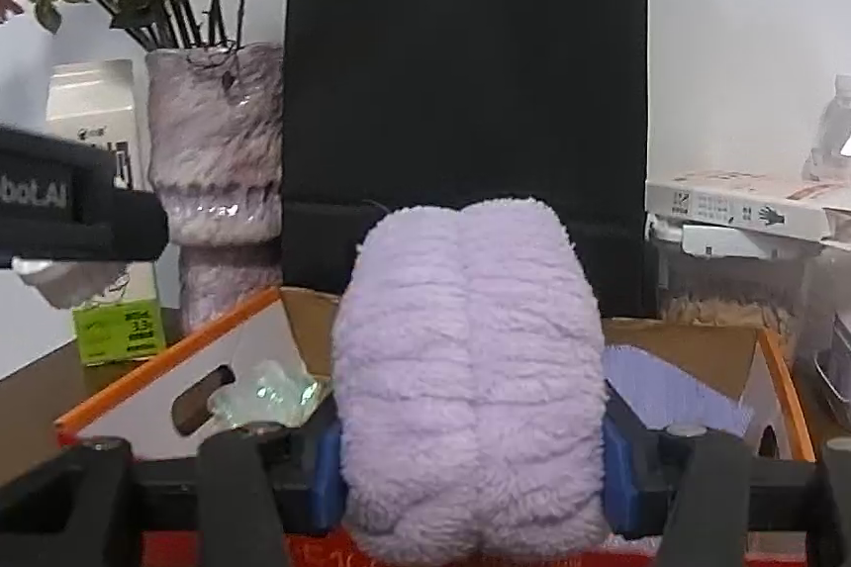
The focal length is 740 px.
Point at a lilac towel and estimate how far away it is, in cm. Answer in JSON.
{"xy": [464, 341], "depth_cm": 11.6}
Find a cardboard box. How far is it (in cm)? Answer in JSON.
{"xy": [272, 324], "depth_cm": 47.9}
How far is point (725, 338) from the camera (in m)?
0.427
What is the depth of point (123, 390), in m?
0.335
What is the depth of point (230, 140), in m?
0.505
